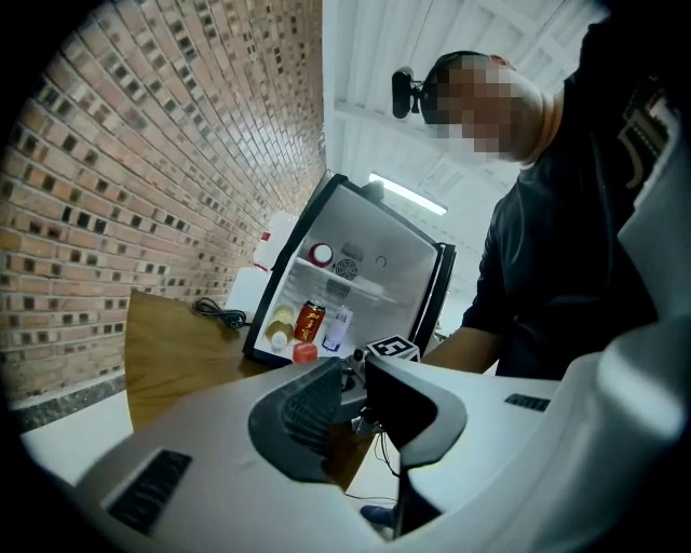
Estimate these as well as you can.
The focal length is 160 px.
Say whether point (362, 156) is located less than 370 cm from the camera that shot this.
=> yes
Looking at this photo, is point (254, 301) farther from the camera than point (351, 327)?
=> yes
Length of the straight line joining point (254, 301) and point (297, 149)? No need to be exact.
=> Around 144 cm.
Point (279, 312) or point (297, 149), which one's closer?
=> Pretty sure it's point (279, 312).
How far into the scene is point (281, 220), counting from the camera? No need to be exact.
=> Around 107 cm.
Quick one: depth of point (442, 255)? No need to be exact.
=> That's 52 cm.
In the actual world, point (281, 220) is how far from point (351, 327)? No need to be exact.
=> About 95 cm, straight-line.
